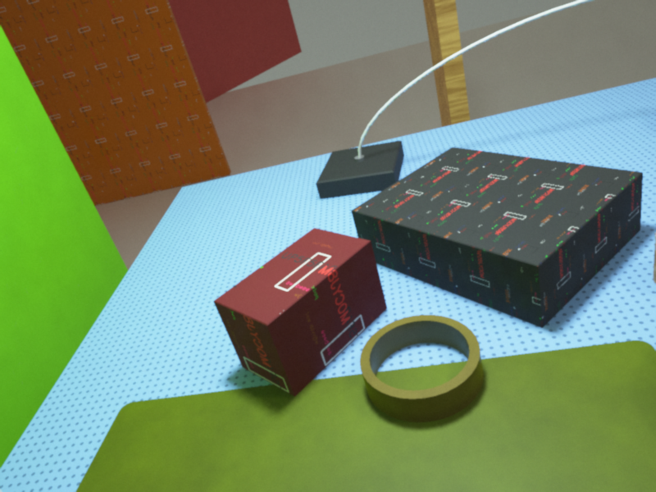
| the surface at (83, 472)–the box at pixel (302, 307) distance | 21.7 cm |
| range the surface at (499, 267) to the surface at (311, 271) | 15.4 cm |
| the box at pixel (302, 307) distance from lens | 42.0 cm |
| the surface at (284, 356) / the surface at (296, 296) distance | 4.7 cm |
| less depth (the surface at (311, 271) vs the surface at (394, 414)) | the surface at (394, 414) |
